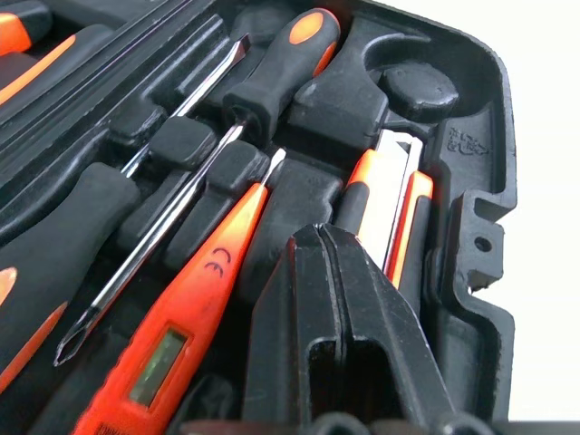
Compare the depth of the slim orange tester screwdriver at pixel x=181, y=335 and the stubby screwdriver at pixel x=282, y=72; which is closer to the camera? Going with the slim orange tester screwdriver.
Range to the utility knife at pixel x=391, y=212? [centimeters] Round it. I'd estimate 12 centimeters.
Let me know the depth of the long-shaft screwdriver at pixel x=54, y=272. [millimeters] 91 millimeters.
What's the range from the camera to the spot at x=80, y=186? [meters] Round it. That's 0.10 meters.
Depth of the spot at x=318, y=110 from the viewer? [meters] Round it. Close to 0.13 meters.
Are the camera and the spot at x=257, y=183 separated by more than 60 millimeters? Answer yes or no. Yes.
